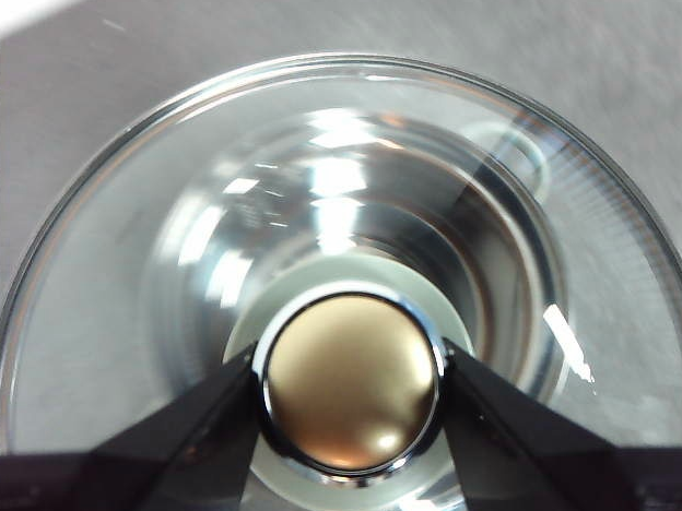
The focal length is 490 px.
closer one (the surface at (141, 461), the surface at (463, 45)): surface at (141, 461)
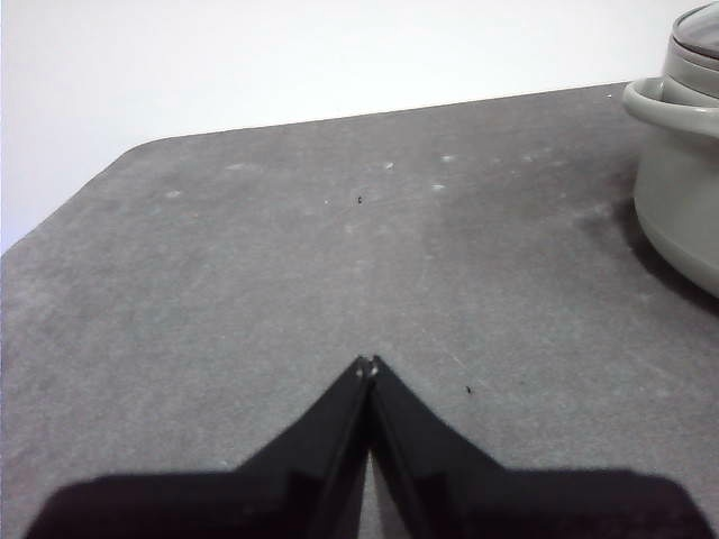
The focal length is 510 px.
closer one (the surface at (214, 417), the surface at (152, 20)): surface at (214, 417)
